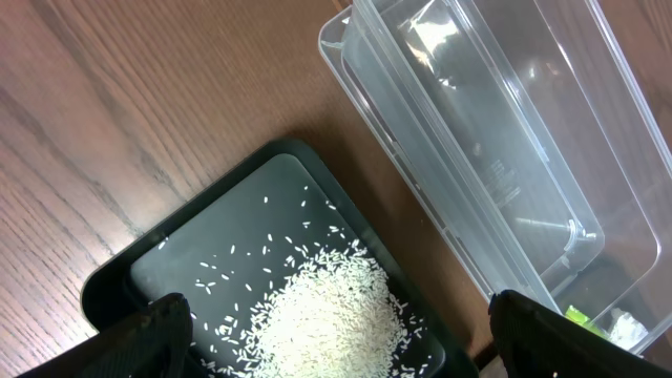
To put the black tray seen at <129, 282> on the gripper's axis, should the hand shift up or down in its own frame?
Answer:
down
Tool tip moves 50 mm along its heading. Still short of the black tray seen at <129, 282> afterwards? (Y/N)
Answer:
Y
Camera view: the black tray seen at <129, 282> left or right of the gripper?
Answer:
left
